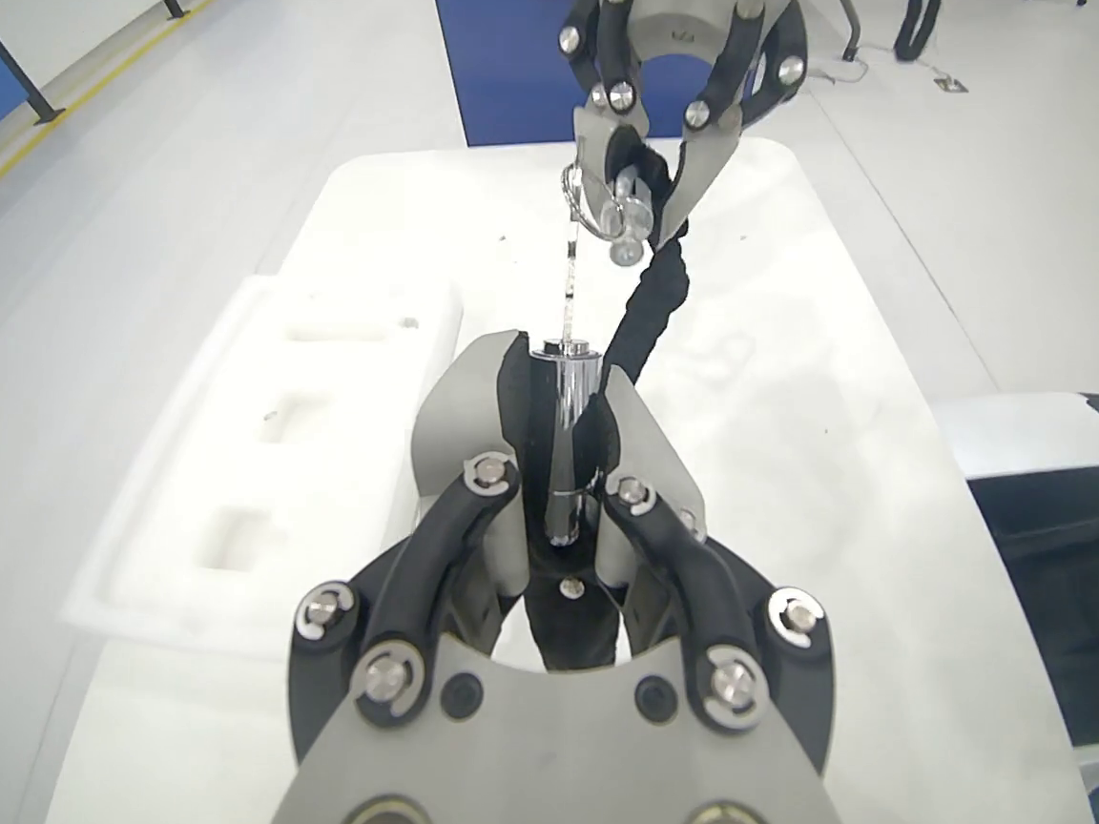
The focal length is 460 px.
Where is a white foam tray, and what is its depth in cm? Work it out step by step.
Position in the image: (271, 478)
Endpoints: (193, 649), (381, 280)
Span in pixels = √((381 - 193)² + (649 - 280)²) = 414 px
Real span ≈ 30.0 cm
Distance from the camera = focal length × real span / span in pixels = 460 × 30.0 / 414 = 33.3 cm
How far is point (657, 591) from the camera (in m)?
0.077
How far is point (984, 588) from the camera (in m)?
0.273
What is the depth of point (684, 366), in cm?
38.8
